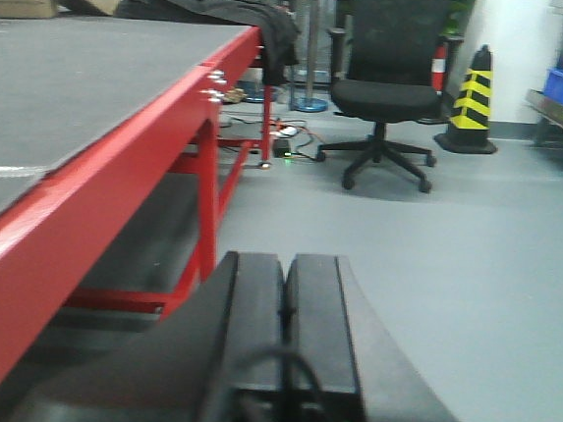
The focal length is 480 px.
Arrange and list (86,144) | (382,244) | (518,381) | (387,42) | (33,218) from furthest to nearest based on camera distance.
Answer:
1. (387,42)
2. (382,244)
3. (518,381)
4. (86,144)
5. (33,218)

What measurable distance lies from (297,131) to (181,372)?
3.00 m

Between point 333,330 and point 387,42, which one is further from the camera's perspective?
point 387,42

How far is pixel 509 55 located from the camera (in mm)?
2874

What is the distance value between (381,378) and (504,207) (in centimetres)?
241.4

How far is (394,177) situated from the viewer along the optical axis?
252.5 cm

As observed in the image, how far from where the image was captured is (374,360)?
0.08m

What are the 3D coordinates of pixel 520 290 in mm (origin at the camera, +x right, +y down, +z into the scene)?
(818, 270, 1695)

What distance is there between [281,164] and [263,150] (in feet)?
0.60

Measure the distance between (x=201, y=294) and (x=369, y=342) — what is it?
0.04m

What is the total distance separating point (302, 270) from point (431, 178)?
8.383ft

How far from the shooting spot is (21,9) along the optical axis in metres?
1.35

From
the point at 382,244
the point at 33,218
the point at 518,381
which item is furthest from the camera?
the point at 382,244

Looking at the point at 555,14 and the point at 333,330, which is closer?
the point at 333,330

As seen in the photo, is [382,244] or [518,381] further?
[382,244]

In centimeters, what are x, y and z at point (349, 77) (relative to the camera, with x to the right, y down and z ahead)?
(36.0, -71.5, 253.5)

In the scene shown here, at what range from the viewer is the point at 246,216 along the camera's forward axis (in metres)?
2.08

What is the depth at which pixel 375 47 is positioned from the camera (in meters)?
2.46

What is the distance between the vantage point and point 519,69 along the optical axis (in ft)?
9.49

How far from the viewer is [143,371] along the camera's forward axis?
0.239ft

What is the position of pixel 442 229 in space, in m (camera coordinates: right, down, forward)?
(0.679, 0.075, 2.057)

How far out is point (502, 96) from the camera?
2.98 metres

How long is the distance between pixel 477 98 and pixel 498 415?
2.06m
